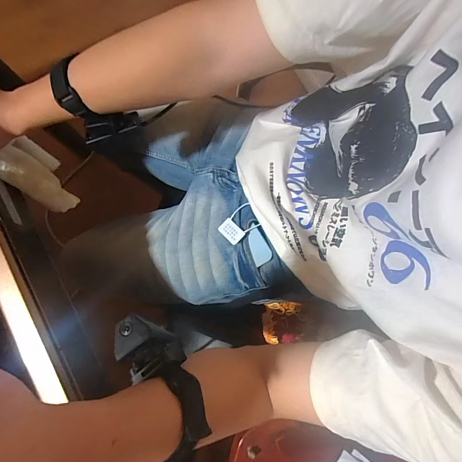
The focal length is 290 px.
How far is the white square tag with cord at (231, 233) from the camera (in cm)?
44.9
